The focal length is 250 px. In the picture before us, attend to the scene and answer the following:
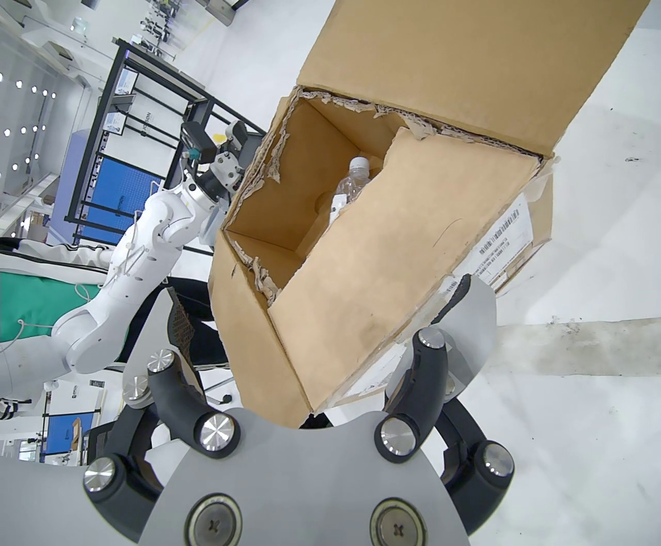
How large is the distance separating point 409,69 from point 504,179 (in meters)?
0.124

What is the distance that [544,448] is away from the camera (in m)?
0.204

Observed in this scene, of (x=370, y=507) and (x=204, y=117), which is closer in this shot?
(x=370, y=507)

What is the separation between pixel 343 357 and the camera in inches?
7.77

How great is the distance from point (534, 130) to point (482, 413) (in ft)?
0.873

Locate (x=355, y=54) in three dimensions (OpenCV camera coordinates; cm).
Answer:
(3.8, -21.3, 24.1)

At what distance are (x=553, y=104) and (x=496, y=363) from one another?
237 mm

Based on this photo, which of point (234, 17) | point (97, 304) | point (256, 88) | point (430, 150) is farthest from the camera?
point (234, 17)

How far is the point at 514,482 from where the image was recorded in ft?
0.695

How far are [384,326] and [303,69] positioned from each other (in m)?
0.332

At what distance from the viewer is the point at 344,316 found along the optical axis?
20.6 cm

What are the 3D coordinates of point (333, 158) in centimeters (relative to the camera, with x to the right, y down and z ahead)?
(2.5, -17.1, 40.3)

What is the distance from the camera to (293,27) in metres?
2.267

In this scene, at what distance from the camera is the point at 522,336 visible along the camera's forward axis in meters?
0.235

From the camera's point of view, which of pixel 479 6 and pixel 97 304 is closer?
pixel 479 6

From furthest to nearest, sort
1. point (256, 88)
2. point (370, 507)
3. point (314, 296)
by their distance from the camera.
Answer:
point (256, 88), point (314, 296), point (370, 507)

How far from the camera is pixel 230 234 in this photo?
14.93 inches

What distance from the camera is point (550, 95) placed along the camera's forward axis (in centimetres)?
12.0

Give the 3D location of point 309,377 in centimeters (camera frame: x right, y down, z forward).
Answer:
(-0.8, 10.0, 21.6)

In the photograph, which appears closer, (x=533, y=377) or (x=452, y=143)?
(x=452, y=143)

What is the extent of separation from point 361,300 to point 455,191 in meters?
0.104

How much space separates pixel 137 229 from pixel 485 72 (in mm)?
551

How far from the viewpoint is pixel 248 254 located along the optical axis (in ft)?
1.167
